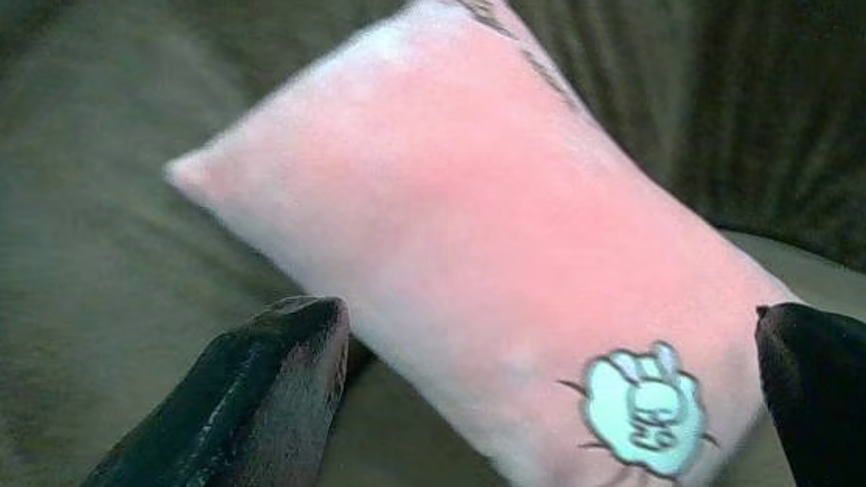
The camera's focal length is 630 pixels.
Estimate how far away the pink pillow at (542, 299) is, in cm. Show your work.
Actual span ≈ 36.4 cm
Opposite edges: (314, 65), (713, 475)
Span in pixels = √((713 - 314)² + (475 - 65)²) = 572 px
Distance from the camera = focal length · actual span / span in pixels = 630 · 36.4 / 572 = 40.1 cm
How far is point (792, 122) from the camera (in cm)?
55.9
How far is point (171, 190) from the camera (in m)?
0.396
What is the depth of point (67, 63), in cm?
37.8
